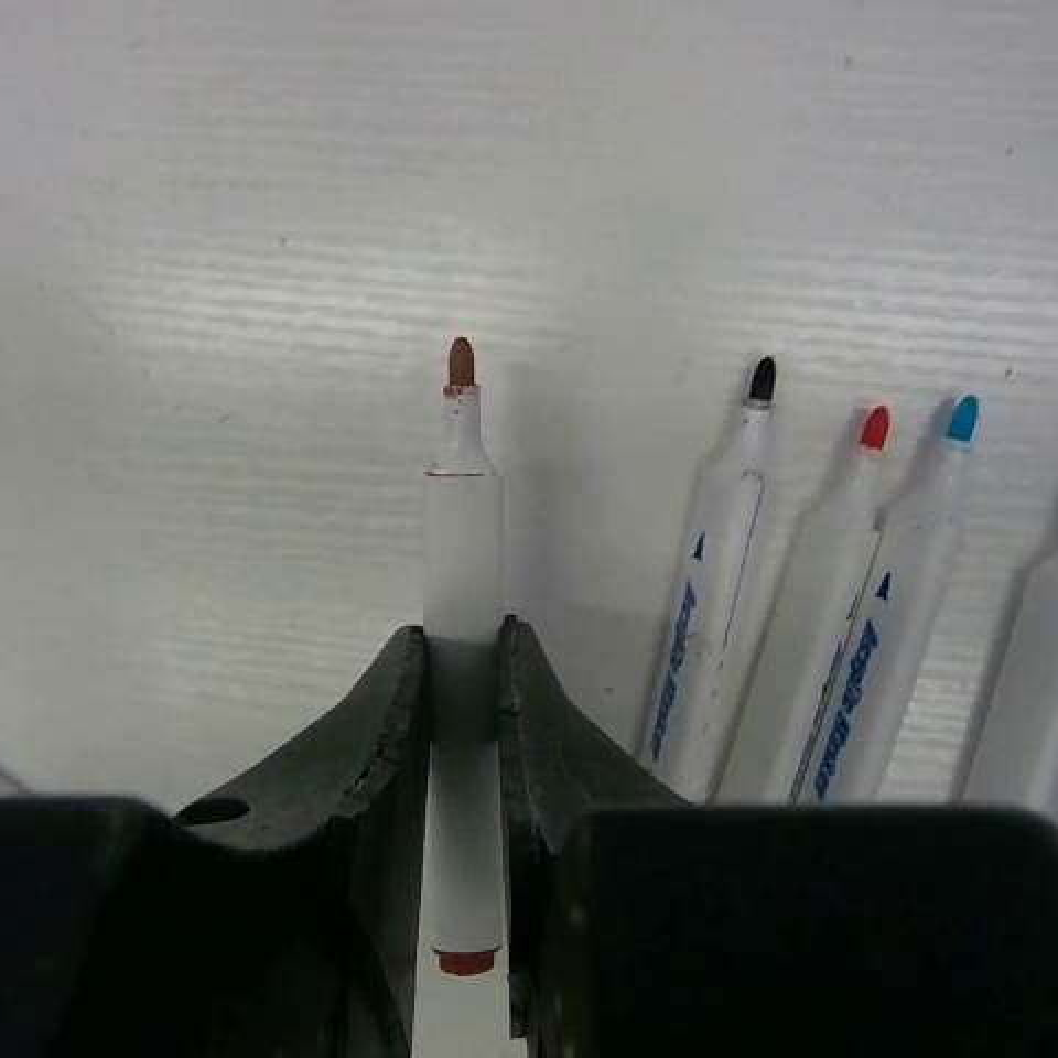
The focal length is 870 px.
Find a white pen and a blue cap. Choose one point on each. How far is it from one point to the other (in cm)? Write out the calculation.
White pen: at (697, 684), depth ≈ 15.4 cm
Blue cap: at (966, 413), depth ≈ 14.2 cm
Gap across the image ≈ 6.2 cm
Depth gap = 15.4 − 14.2 = 1.2 cm
Straight-line distance = √(gap across the image² + depth gap²) = √(6.2² + 1.2²) = 6.3 cm
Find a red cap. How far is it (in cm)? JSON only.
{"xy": [878, 424], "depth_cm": 14.4}
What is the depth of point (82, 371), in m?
0.169
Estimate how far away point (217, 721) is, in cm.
17.7
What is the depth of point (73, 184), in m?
0.164
